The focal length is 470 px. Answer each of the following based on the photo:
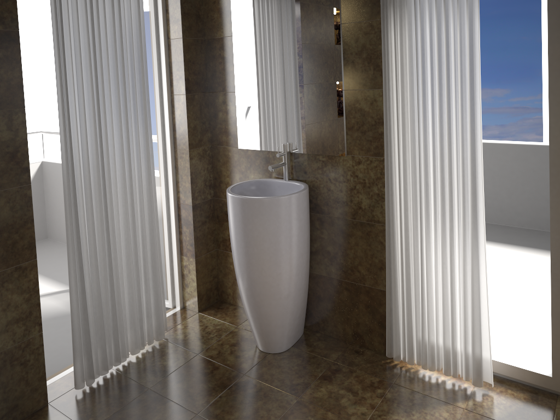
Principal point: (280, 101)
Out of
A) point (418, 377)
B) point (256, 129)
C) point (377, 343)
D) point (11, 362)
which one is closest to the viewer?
point (11, 362)

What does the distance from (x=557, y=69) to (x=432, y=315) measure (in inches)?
51.5

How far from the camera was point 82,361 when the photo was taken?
235 centimetres

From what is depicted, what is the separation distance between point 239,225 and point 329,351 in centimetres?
87

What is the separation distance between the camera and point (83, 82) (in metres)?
2.41

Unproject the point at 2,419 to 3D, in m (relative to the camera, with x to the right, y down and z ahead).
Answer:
(-1.24, 1.42, 2.10)

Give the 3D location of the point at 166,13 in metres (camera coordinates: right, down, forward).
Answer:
(-0.73, -0.57, 3.05)

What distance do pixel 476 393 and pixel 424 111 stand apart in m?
1.34

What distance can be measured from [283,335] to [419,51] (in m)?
1.67

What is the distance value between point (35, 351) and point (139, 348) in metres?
0.58

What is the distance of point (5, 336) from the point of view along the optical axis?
2.11m

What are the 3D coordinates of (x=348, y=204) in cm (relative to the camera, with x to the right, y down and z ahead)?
(38, 57, 260)

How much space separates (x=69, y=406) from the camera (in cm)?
225

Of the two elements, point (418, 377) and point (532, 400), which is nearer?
point (532, 400)

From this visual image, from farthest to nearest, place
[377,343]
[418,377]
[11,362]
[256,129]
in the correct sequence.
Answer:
[256,129] > [377,343] > [418,377] > [11,362]

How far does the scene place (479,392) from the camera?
2.21m

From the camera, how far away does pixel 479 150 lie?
7.14 ft

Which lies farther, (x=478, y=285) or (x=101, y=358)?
(x=101, y=358)

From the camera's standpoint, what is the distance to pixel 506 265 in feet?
12.0

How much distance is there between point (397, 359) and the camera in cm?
243

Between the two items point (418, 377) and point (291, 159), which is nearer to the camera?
point (418, 377)

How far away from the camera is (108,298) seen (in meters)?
2.48

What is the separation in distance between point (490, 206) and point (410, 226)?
8.74 ft
